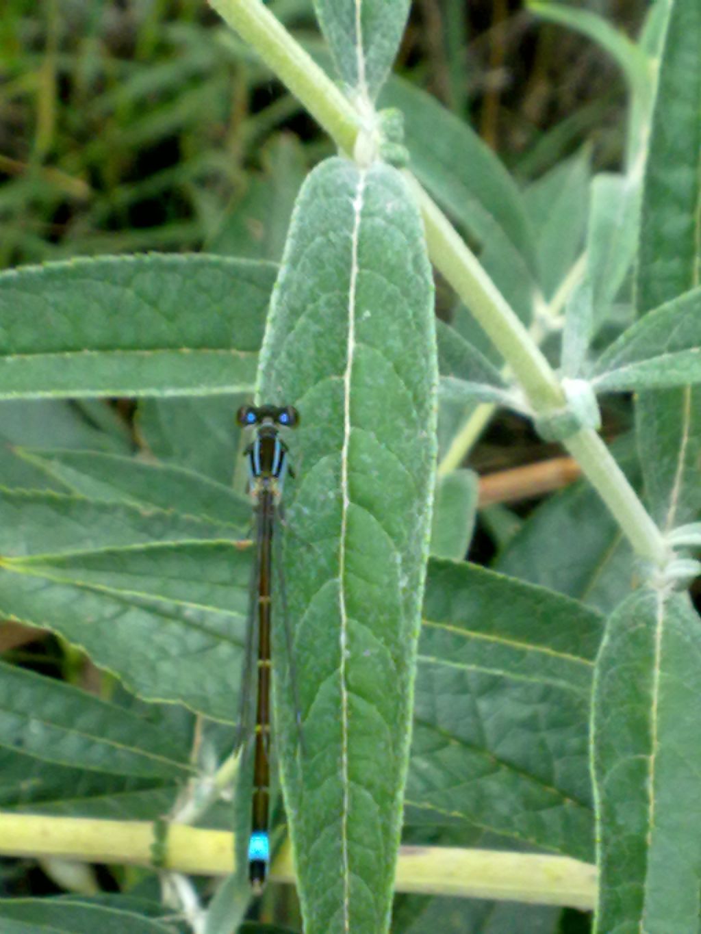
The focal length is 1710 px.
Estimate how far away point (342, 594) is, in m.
0.089
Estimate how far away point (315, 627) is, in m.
0.089
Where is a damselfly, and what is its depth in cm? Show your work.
Position in the image: (266, 510)
Opposite edges: (259, 891), (266, 406)
Apparent span = √((266 - 259)² + (891 - 406)²) = 485 px
Actual span ≈ 3.1 cm
Distance = focal length · actual span / apparent span = 1710 · 3.1 / 485 = 10.9 cm
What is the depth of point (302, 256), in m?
0.093
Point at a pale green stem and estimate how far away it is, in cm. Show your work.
Position in the image: (618, 495)
Opposite edges: (577, 434), (664, 563)
Apparent span = √((664 - 577)² + (563 - 434)²) = 156 px
Actual span ≈ 1.0 cm
Distance = focal length · actual span / apparent span = 1710 · 1.0 / 156 = 11.0 cm
